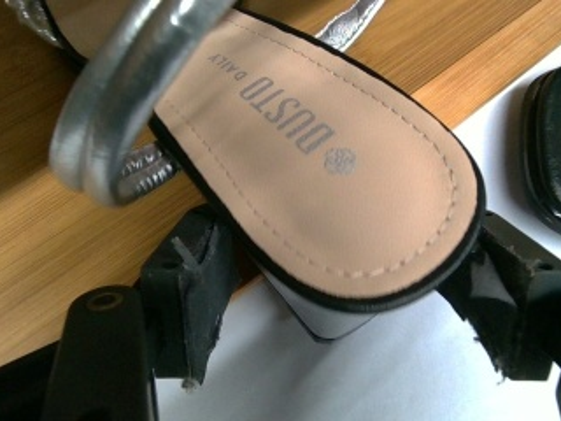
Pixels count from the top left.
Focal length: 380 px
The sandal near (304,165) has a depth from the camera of 3.2 in.
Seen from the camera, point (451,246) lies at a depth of 2.6 in.
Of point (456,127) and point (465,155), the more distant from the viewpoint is point (456,127).
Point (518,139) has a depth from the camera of 5.9 in.
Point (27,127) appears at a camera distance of 6.1 in.
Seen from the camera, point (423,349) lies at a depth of 4.9 in.
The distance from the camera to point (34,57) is 6.6 in.
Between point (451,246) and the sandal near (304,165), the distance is 1.3 in.
